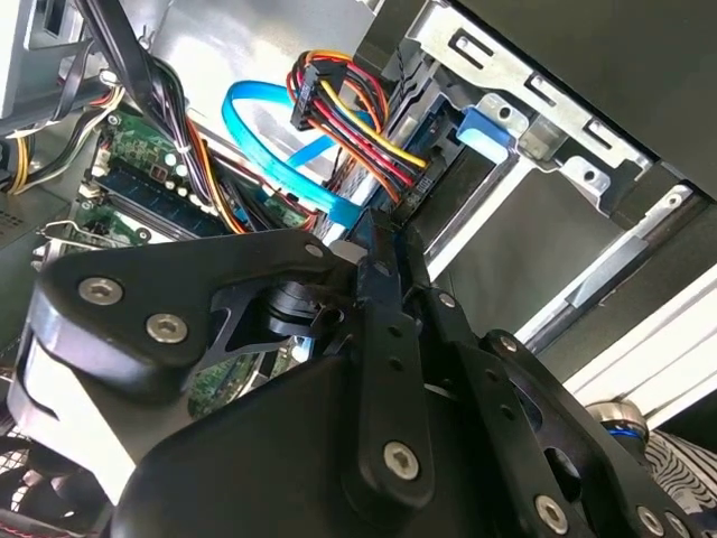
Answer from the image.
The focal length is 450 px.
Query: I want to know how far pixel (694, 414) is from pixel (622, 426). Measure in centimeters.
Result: Looks like 28.8 cm.
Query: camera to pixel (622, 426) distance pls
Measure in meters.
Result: Depth: 0.395 m.
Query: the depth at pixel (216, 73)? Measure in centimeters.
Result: The depth is 28.7 cm.
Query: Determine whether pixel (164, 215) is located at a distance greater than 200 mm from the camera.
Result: yes
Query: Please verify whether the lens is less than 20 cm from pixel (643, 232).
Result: yes
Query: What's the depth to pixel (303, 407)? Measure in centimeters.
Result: About 7.5 cm.
